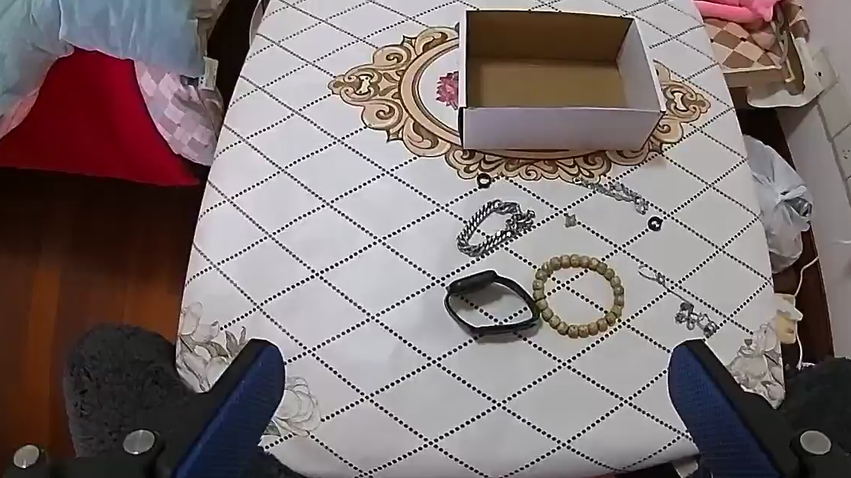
Q1. Estimate the black wristband at (476, 282)'s real width, not how big it looks in the image. Report lengths in mm. No need to be exact.
A1. 67

Q2. What depth would a depth sensor at the camera report for the black wristband at (476, 282) (mm)? No need to be exact.
A2. 383

Q3. Compute the depth of the box at (539, 79) in camera coordinates. Report lengths in mm. No need to be exact.
A3. 475

